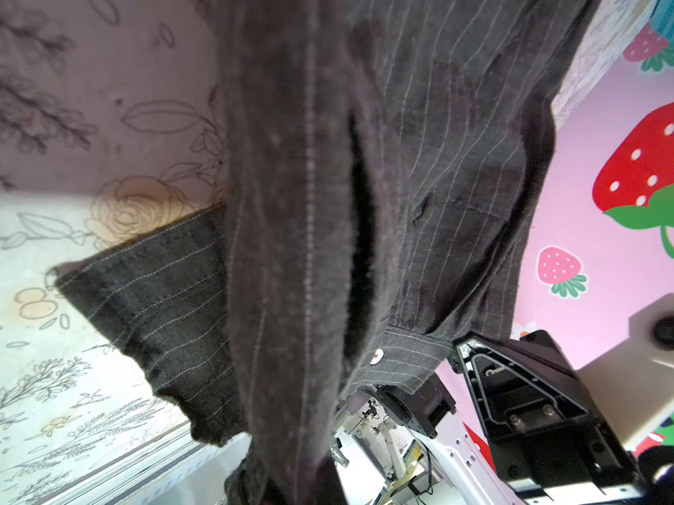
Can you tell how far pixel (14, 437) is from the camera (cm)? Just the number. -> 9.7
Of pixel (68, 144) and pixel (396, 399), is the latter farther from the camera? True or false? -> True
Camera distance of pixel (490, 312) (cm)? Just the number. -> 18.2
